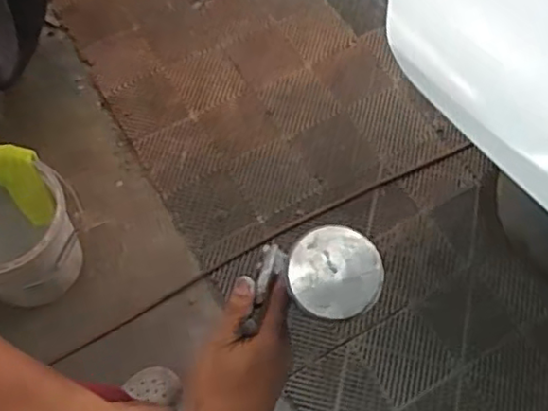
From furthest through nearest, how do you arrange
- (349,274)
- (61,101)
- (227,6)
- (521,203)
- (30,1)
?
(227,6) > (61,101) > (521,203) > (30,1) > (349,274)

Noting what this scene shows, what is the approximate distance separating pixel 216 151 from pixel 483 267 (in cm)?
78.3

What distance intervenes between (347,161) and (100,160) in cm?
71.5

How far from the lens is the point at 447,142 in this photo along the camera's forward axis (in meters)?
1.85

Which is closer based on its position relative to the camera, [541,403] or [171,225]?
[541,403]

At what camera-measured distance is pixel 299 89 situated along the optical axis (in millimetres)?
1928

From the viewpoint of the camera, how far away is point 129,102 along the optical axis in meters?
1.88

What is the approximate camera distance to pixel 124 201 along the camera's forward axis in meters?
1.75

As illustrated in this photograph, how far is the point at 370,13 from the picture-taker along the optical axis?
7.316ft

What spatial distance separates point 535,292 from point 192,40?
124.4 centimetres

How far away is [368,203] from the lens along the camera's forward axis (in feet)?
5.90

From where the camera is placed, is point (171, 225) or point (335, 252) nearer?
point (335, 252)

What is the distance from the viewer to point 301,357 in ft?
5.02

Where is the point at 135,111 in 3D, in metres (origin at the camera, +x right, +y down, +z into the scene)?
(-0.410, -0.279, 1.869)

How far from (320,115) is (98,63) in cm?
70.3

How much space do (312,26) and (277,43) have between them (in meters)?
0.14

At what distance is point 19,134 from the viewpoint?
1.78m

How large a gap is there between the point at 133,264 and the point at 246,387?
116.3cm

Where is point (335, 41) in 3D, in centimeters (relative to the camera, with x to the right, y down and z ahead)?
(19.5, -52.1, 200.8)

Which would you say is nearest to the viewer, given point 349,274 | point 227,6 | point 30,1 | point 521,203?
point 349,274

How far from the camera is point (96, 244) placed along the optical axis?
168.6cm

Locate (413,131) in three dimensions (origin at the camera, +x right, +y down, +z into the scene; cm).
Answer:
(41.1, -21.9, 187.4)
